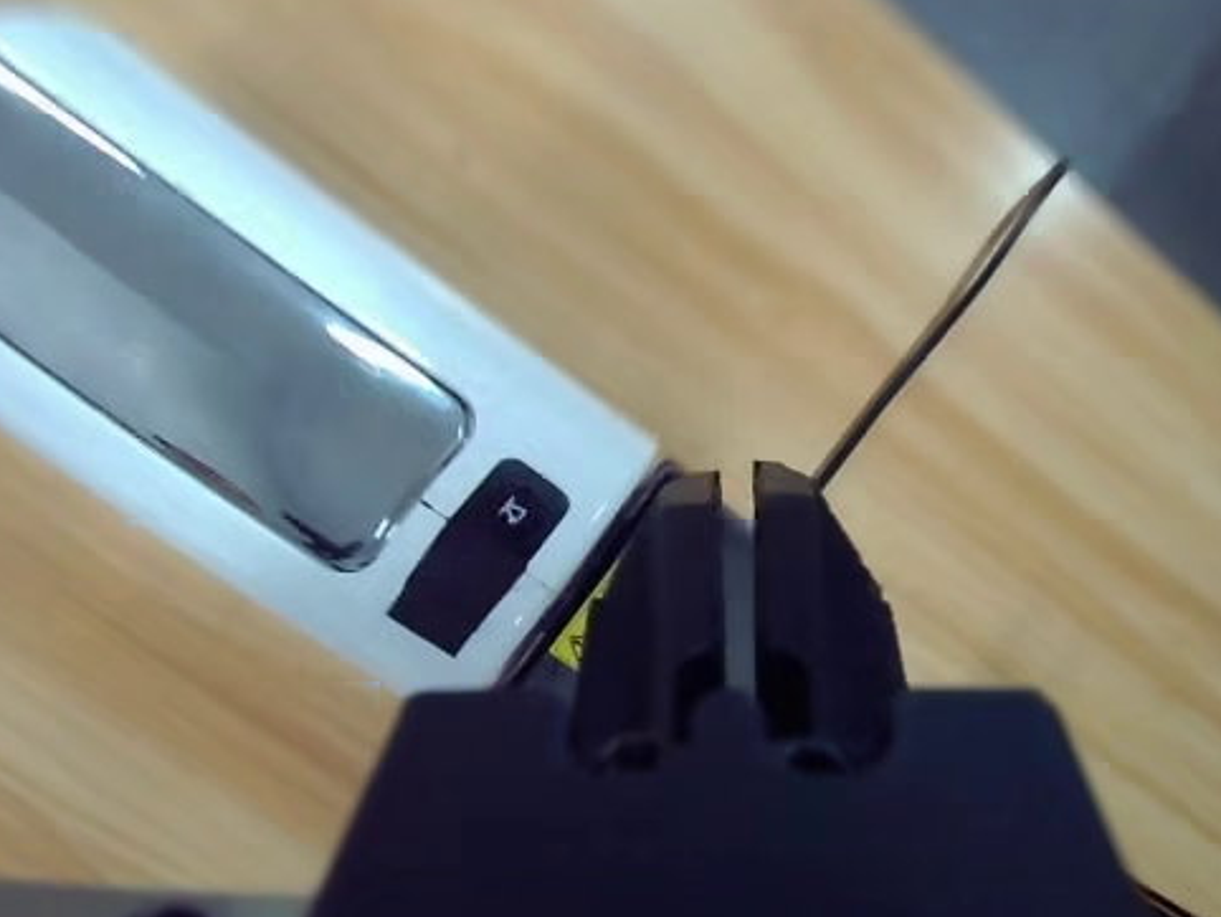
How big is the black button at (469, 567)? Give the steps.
Real size ≈ 4.7 cm
Endpoints: (421, 635), (537, 475)
Apparent size = √((537 - 421)² + (635 - 475)²) = 198 px
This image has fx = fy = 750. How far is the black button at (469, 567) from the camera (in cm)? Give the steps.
Depth = focal length × real size / apparent size = 750 × 4.7 / 198 = 17.8 cm
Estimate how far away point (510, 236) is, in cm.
39.1
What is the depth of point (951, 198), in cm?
43.9
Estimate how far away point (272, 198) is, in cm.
18.4
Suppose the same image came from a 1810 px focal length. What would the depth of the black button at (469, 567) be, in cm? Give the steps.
Depth = focal length × real size / apparent size = 1810 × 4.7 / 198 = 43.0 cm
